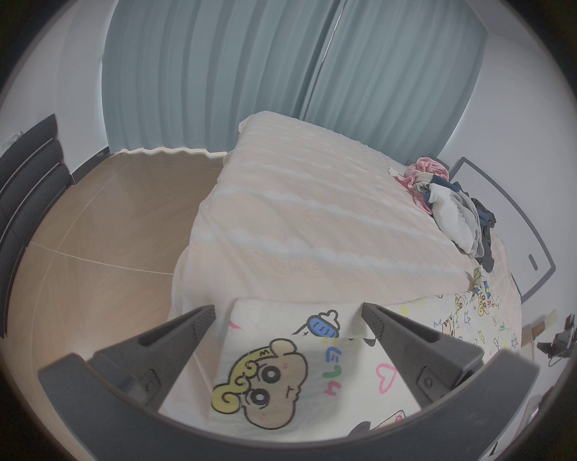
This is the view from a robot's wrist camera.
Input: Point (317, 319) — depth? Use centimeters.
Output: roughly 10.1 centimeters
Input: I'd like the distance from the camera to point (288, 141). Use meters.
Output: roughly 0.386 meters
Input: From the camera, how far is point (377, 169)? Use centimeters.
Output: roughly 47.9 centimeters
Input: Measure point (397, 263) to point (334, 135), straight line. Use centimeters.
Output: roughly 80.3 centimeters
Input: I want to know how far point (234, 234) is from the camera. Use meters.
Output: roughly 0.138 meters
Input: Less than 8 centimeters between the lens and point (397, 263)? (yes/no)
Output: no
